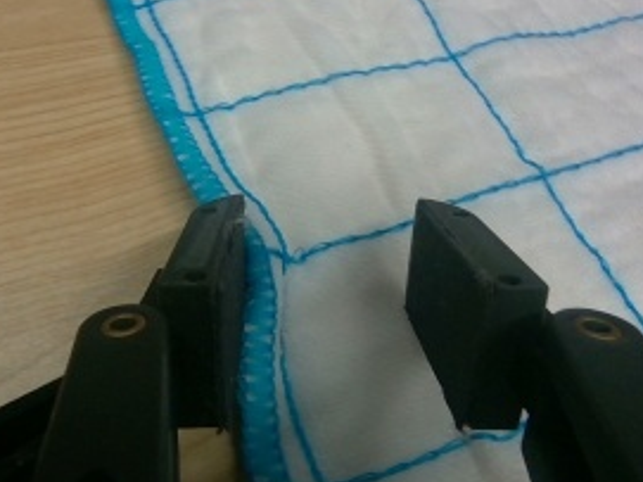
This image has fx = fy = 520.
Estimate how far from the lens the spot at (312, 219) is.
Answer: about 4.8 in
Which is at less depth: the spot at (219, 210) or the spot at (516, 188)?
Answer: the spot at (219, 210)
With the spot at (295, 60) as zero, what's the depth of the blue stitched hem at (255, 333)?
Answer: about -1.6 in
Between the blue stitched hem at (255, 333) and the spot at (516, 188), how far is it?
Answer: about 3.0 in
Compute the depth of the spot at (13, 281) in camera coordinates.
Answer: about 4.1 in
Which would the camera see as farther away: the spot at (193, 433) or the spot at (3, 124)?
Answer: the spot at (3, 124)
